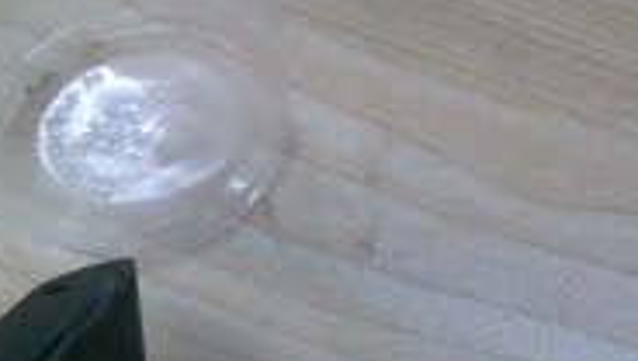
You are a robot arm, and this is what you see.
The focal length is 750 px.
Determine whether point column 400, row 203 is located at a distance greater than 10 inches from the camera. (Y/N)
N.
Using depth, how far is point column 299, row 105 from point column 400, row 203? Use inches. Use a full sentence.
Point column 299, row 105 and point column 400, row 203 are 1.0 inches apart.
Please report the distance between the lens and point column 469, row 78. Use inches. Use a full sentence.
The distance between the lens and point column 469, row 78 is 5.2 inches.
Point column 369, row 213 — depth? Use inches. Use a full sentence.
In camera coordinates, point column 369, row 213 has a depth of 4.7 inches.
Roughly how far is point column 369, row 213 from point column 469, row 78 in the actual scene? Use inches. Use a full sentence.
The vector from point column 369, row 213 to point column 469, row 78 has a length of 1.3 inches.
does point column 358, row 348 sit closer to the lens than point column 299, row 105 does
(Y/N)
Y.
